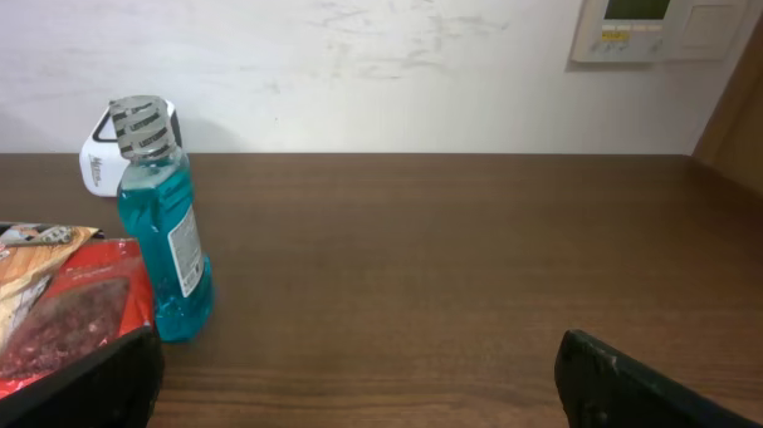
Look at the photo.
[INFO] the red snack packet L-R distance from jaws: 19cm left.
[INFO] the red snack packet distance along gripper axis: 16cm.
